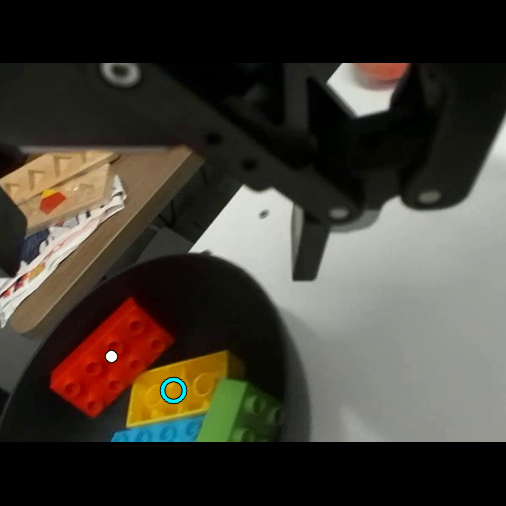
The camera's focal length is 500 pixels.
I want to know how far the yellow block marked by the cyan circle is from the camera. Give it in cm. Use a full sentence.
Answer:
The z-distance from the camera to the yellow block marked by the cyan circle is 26.4 centimeters.
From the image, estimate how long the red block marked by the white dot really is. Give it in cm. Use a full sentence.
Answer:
Lengthwise, the red block marked by the white dot comes in at around 6.4 centimeters.
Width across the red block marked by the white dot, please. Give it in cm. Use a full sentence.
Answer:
Edge to edge, the red block marked by the white dot spans 3.6 centimeters.
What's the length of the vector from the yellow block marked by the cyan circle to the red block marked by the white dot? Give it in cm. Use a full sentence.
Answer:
The 3D distance between the yellow block marked by the cyan circle and the red block marked by the white dot comes to 4.1 centimeters.
